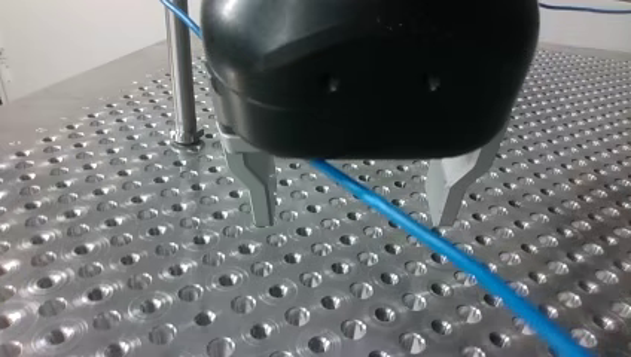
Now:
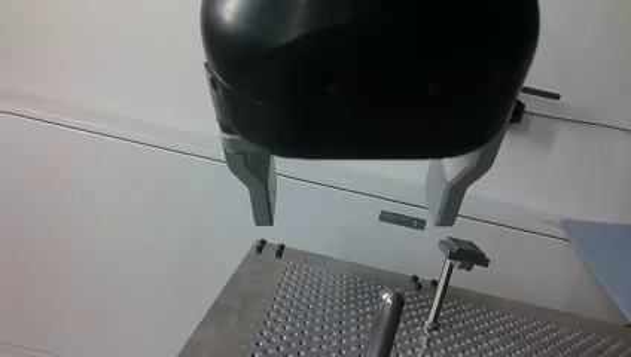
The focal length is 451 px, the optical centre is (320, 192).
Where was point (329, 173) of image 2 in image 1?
out of view
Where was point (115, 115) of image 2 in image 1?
out of view
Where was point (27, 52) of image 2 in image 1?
out of view
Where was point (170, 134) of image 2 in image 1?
out of view
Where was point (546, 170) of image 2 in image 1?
out of view
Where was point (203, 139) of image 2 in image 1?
out of view
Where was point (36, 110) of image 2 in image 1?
out of view
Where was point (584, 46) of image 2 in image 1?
out of view
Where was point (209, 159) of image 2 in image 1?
out of view
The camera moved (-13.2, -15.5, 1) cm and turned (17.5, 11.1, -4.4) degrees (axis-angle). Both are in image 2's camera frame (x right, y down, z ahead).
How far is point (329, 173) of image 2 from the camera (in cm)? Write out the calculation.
Match in image 1: out of view, so can't triangulate
Estimated depth ≈ 124.4 cm
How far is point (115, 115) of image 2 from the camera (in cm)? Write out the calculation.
Match in image 1: out of view, so can't triangulate
Estimated depth ≈ 137.6 cm
